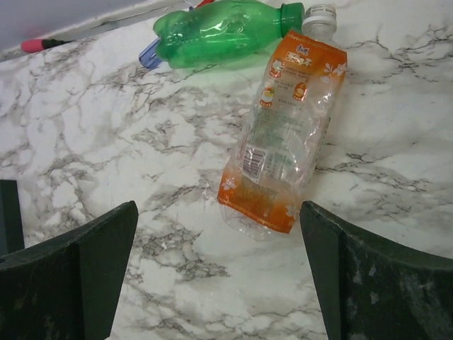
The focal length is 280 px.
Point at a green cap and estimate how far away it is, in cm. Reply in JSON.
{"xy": [291, 12], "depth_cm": 25.4}
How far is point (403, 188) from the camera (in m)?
0.243
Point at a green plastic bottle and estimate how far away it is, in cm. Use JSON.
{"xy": [224, 31], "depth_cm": 27.7}
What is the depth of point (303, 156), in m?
0.246
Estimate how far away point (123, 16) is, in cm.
40.9
